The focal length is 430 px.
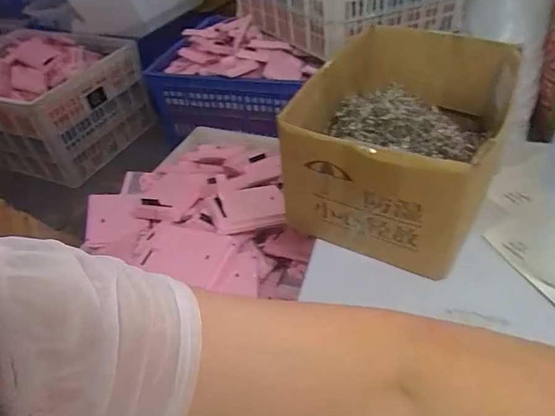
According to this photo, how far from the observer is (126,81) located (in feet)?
6.346

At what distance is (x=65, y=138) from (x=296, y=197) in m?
1.542

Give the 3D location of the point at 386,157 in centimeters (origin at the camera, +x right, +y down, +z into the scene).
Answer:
(11.3, -5.2, 44.2)

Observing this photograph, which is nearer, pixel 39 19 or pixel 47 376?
pixel 47 376

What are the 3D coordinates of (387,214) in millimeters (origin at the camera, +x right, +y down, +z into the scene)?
(126, 8, 488)

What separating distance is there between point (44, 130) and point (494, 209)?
5.491 ft

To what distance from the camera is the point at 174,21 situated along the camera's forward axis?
2148 millimetres

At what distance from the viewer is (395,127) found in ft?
1.807

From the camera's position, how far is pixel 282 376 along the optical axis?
9.99 inches

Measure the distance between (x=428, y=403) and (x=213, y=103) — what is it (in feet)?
5.106

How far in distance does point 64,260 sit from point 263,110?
59.13 inches

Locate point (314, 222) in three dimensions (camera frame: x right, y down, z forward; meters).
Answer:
(0.050, 0.019, 0.572)

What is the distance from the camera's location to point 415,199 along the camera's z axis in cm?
45.4

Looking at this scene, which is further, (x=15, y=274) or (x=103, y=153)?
(x=103, y=153)

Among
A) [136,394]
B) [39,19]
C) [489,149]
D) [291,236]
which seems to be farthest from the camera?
[39,19]

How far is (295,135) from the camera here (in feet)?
1.600

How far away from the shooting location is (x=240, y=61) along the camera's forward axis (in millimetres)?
1615

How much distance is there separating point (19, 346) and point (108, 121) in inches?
77.32

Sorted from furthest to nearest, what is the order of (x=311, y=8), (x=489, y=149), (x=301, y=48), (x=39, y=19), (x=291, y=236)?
(x=39, y=19)
(x=301, y=48)
(x=311, y=8)
(x=291, y=236)
(x=489, y=149)

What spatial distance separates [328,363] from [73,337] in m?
0.143

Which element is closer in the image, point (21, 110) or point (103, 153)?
point (21, 110)

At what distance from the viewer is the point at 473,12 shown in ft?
5.129

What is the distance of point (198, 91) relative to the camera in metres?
1.673
